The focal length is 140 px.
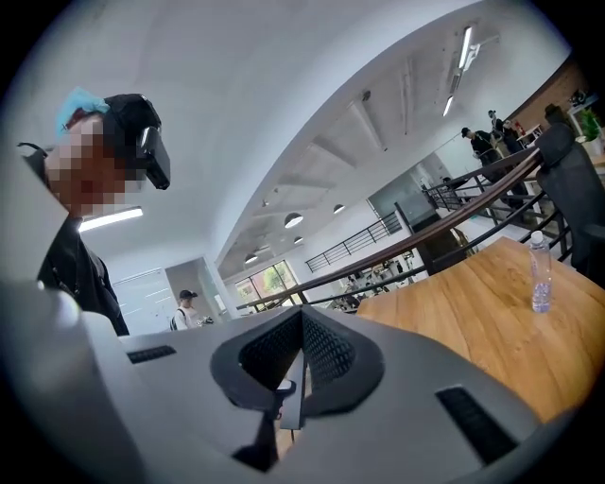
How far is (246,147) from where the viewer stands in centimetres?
135.7

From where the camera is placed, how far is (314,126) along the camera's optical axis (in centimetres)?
91.3

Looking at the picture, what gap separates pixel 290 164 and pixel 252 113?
2.549 feet

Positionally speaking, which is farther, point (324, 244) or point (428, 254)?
point (324, 244)

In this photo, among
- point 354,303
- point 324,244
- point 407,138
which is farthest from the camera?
point 324,244

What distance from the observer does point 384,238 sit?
551.1 cm

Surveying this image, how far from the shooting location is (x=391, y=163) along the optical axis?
4624mm

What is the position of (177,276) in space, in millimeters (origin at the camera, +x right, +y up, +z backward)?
(-2324, -719, -2085)

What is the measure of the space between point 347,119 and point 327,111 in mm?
2790

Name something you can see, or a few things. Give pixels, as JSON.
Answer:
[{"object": "bottle", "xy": [539, 274]}]

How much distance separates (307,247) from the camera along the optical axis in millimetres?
7945

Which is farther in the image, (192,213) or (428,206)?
(428,206)

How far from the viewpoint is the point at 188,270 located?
230.5 centimetres

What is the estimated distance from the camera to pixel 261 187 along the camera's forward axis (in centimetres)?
133.6

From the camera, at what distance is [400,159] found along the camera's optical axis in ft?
14.475

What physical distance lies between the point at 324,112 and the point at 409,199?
5.761 metres

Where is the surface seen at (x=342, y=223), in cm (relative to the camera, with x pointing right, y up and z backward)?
(182.9, 65.4, -654.2)

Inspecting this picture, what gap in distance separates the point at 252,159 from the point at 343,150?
3.650m
